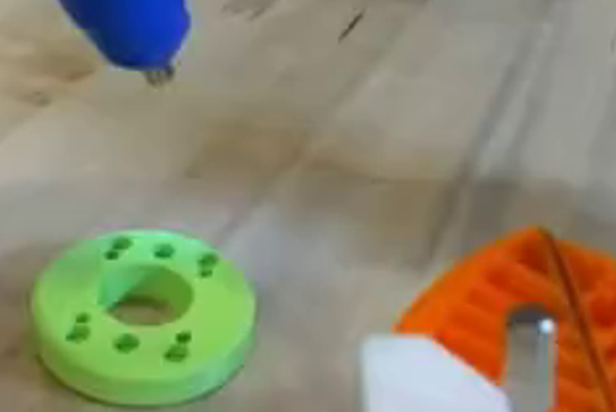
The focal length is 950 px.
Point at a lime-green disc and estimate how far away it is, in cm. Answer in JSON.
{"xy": [145, 303], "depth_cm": 40.9}
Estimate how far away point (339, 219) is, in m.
0.48
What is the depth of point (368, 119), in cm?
56.8
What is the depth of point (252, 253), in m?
0.45
